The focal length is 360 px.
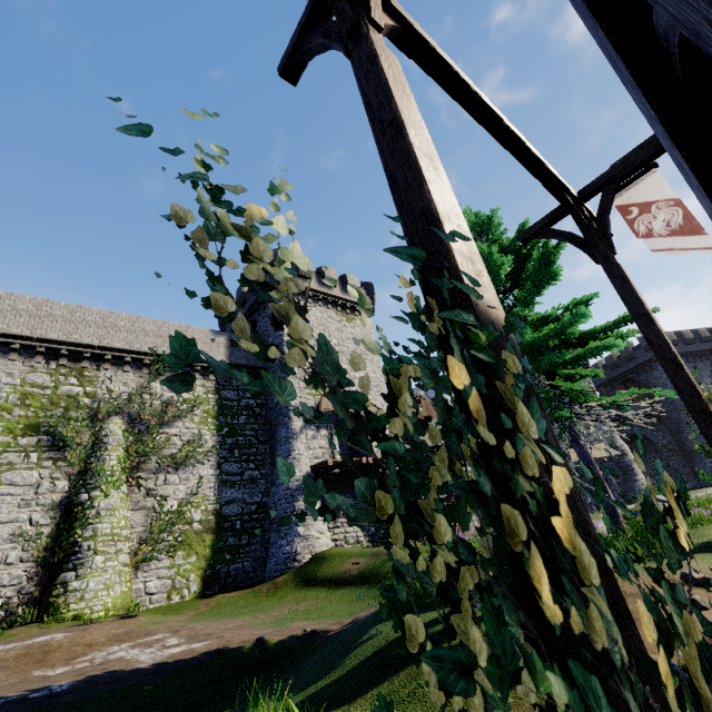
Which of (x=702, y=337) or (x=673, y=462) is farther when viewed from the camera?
(x=702, y=337)

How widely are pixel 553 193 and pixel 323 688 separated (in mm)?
8640

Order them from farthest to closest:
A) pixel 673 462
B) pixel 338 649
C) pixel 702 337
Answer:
pixel 702 337
pixel 673 462
pixel 338 649

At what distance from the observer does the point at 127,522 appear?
1795 centimetres

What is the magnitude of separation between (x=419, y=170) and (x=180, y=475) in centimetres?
2291

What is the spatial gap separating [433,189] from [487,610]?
209 cm

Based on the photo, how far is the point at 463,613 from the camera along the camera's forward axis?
1095 mm

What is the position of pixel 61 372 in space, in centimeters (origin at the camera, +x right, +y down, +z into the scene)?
(-1608, 88, 1945)

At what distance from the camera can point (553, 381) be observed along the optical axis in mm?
10109

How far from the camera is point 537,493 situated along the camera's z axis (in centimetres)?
95

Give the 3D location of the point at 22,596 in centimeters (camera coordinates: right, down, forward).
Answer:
(-1398, 1011, 1494)

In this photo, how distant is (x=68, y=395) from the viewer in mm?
19172

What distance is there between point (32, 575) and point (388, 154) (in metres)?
22.3

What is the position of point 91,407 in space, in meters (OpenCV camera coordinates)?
(-14.53, 2.84, 19.58)

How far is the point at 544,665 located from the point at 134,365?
25.5 metres

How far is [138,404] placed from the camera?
20.7 m

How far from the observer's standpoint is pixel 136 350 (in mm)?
21812

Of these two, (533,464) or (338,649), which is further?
(338,649)

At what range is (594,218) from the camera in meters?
7.76

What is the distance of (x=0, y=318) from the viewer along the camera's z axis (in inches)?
726

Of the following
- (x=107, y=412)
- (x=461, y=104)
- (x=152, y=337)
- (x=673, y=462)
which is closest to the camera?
(x=461, y=104)

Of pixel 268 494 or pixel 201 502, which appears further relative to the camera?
pixel 268 494

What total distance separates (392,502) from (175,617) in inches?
792
